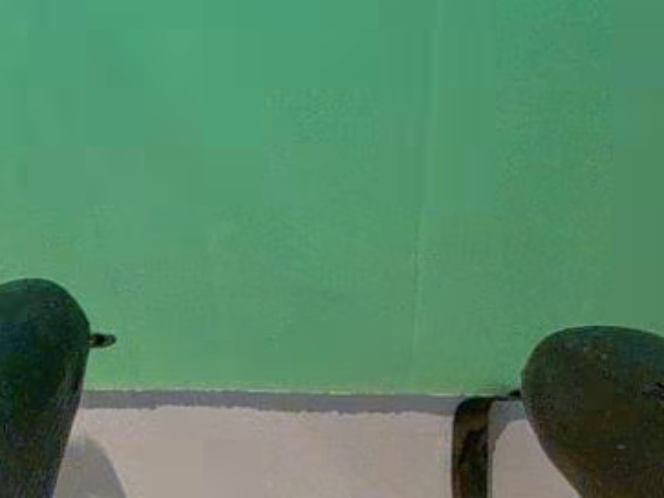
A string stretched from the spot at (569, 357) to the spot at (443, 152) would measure 0.177 metres.
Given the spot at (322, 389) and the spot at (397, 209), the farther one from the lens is the spot at (322, 389).
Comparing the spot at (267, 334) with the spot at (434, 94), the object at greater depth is the spot at (267, 334).
